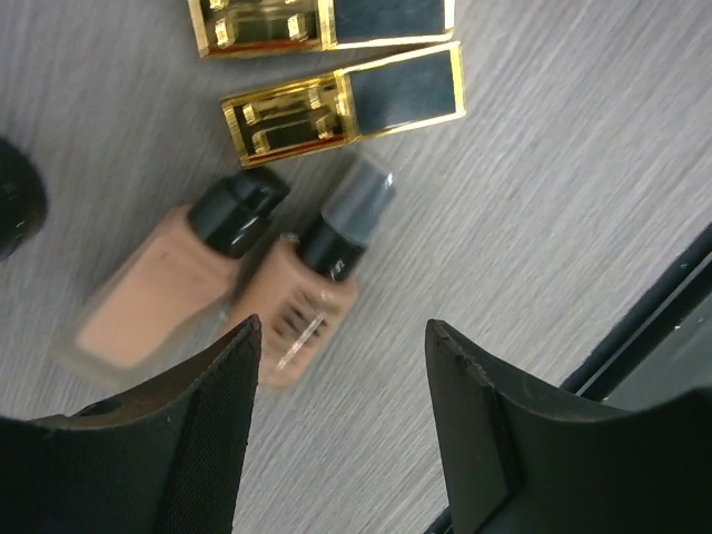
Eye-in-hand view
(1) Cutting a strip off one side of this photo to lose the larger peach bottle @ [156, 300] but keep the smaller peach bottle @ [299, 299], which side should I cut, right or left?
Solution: Left.
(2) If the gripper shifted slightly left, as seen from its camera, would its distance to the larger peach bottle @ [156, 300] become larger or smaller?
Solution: Smaller.
